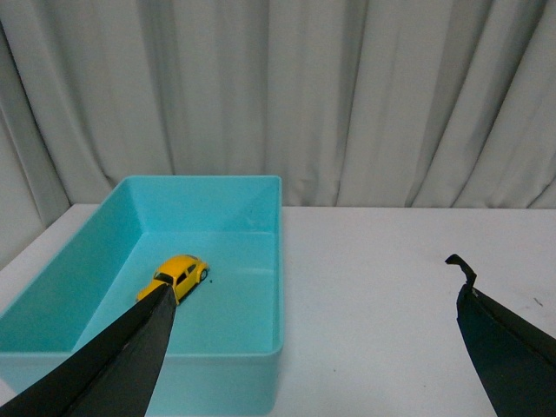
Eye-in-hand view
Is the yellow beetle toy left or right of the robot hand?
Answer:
left
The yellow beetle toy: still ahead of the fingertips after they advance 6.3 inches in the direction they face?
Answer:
yes
